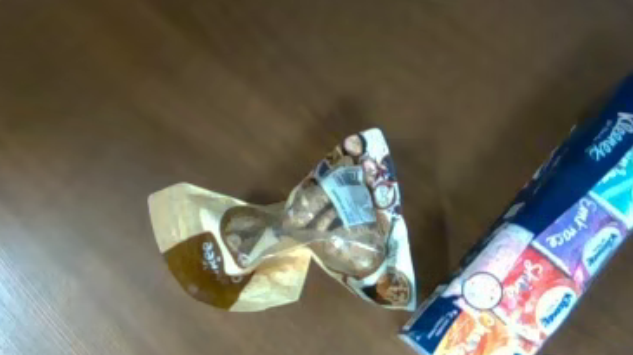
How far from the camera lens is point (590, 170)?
0.437 meters

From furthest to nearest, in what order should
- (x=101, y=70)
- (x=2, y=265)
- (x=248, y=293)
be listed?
(x=101, y=70)
(x=2, y=265)
(x=248, y=293)

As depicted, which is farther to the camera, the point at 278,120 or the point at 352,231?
the point at 278,120

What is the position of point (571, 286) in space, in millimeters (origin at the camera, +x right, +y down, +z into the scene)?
(178, 78, 421)

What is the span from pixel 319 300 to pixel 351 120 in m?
0.161

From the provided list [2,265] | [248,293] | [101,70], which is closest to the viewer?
[248,293]

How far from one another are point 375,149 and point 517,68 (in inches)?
6.38

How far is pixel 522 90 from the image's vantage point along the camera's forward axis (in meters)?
0.519

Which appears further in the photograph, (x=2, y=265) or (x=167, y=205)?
(x=2, y=265)

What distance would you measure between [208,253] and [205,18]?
0.238m

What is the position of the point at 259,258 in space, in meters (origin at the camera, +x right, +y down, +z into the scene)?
(-0.045, 0.063, 0.435)

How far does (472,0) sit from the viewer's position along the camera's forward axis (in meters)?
0.540

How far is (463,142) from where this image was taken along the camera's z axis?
508 mm

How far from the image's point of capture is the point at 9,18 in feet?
1.769

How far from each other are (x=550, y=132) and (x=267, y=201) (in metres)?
0.248

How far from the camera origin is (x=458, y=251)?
48.5 cm

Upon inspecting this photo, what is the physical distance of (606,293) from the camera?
0.477m

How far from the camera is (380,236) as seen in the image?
17.48 inches

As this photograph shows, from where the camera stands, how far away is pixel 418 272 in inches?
18.87

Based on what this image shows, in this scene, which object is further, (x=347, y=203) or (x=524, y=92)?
(x=524, y=92)

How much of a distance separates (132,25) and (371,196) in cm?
28.9

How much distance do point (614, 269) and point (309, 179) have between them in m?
0.254

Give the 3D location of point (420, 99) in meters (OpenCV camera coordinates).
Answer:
(0.090, -0.069, 0.517)
